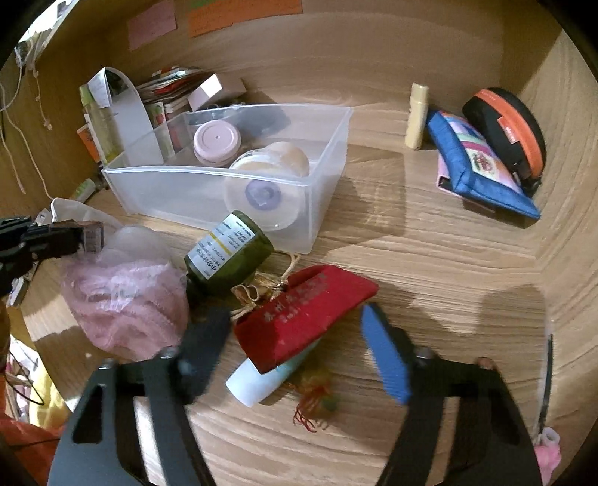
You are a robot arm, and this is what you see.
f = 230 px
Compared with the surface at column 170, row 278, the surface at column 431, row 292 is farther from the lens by 3.2 cm.
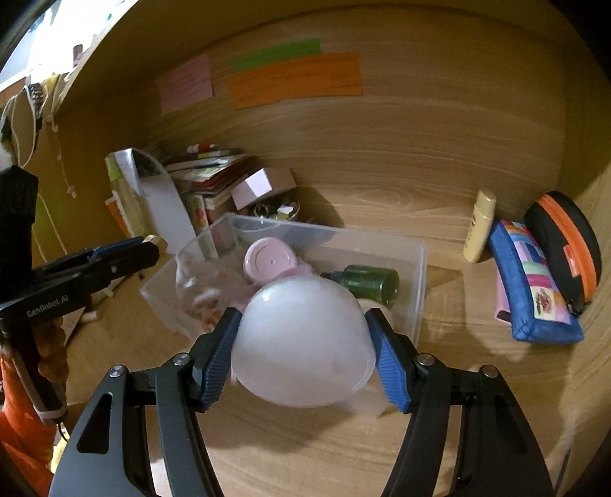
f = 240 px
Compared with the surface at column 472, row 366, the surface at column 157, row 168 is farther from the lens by 10.1 cm.
